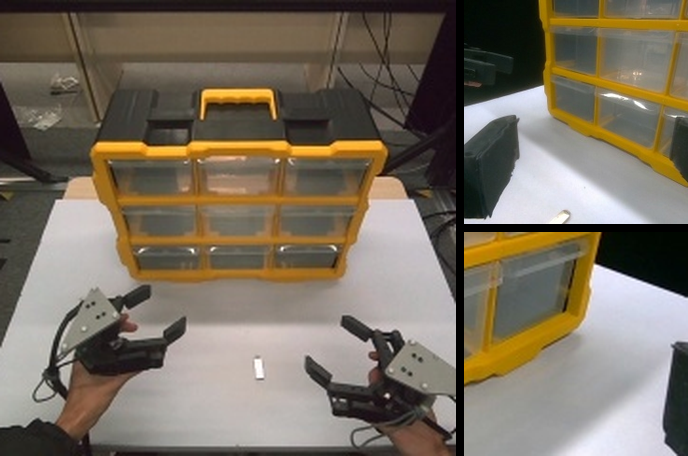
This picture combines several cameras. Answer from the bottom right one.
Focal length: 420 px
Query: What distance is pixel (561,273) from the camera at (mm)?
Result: Somewhere near 397 mm.
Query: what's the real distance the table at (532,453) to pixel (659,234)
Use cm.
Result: Around 99.5 cm, point to point.
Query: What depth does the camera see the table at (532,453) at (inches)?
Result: That's 11.5 in.
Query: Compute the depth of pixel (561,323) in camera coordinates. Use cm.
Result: It's about 41.2 cm away.
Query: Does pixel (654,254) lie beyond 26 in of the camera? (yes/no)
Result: yes
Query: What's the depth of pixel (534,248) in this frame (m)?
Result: Approximately 0.327 m.
